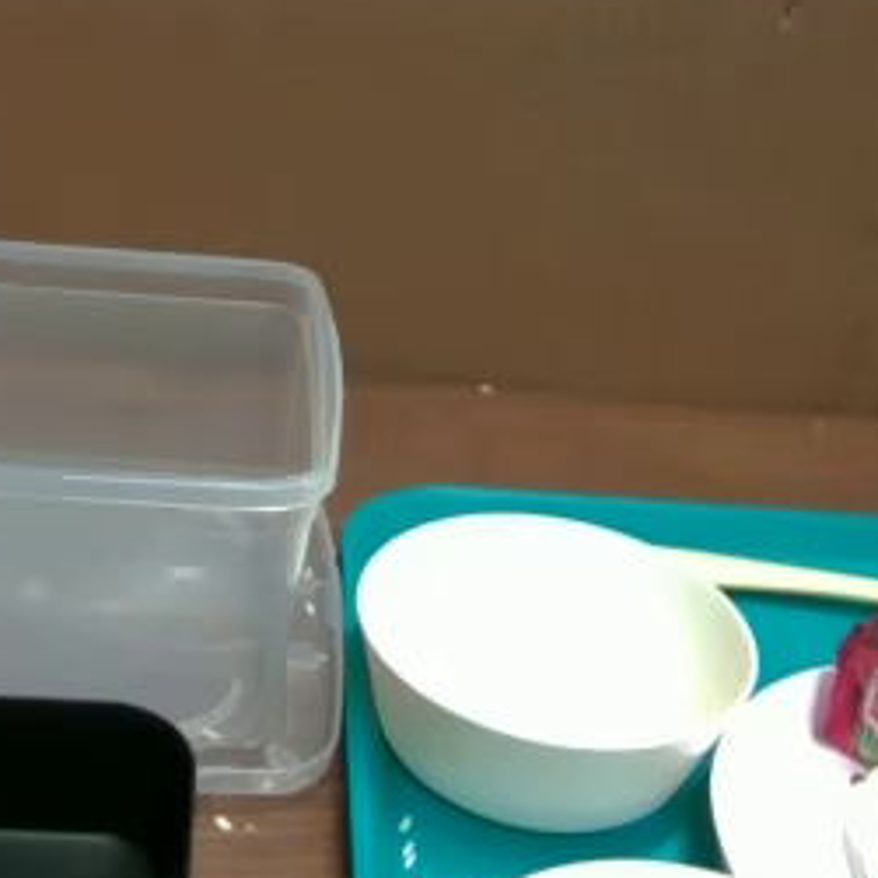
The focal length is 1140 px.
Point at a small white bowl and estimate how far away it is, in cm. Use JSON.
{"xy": [561, 652], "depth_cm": 39.5}
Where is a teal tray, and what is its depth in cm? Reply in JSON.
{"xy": [439, 858], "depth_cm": 32.2}
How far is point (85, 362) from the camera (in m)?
0.452
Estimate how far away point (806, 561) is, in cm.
48.1
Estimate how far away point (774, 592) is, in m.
0.449
